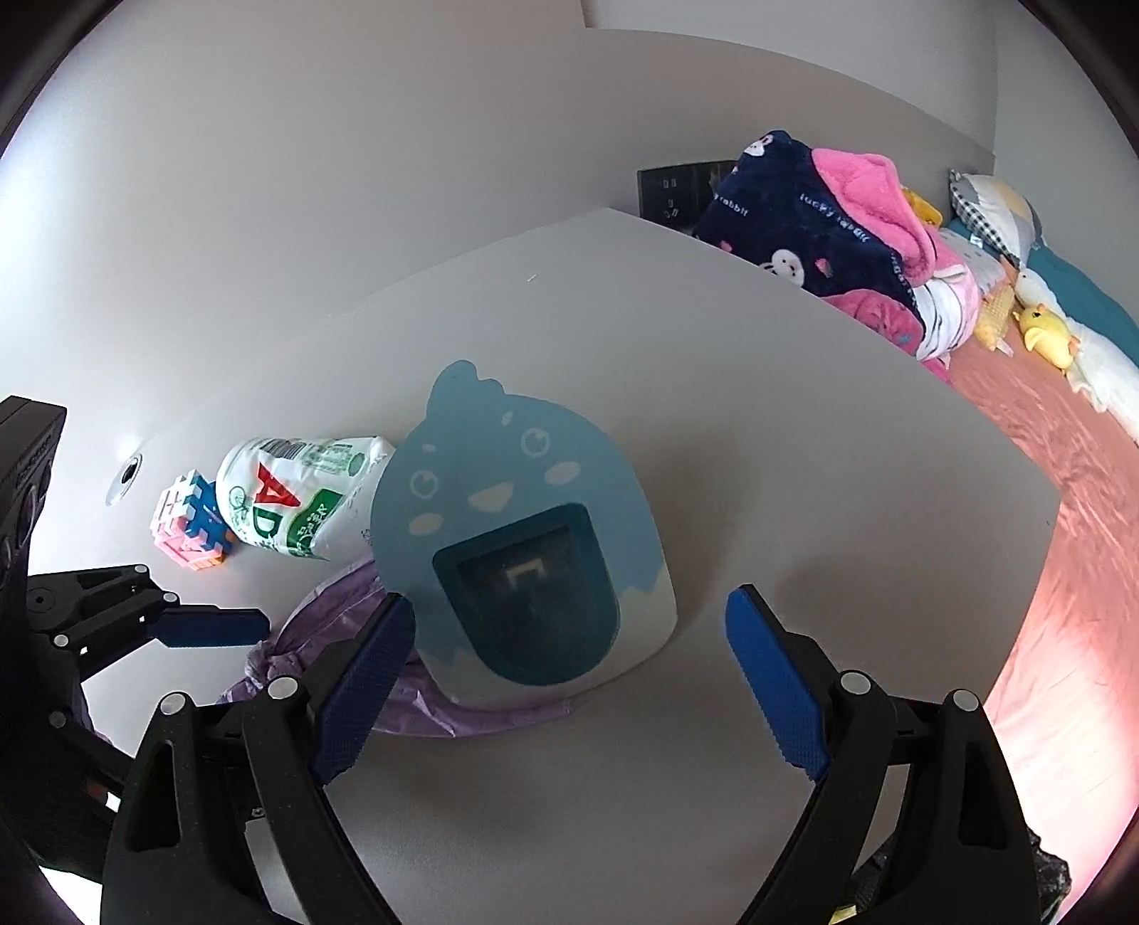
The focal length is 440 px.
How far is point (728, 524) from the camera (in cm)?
16.4
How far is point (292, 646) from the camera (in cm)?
13.6
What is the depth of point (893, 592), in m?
0.134
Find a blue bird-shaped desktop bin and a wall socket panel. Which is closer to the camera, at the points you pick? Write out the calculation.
Blue bird-shaped desktop bin: at (520, 541), depth ~ 12.1 cm
Wall socket panel: at (670, 193), depth ~ 42.5 cm
Comparison: 12.1 < 42.5
Closer to the camera: blue bird-shaped desktop bin
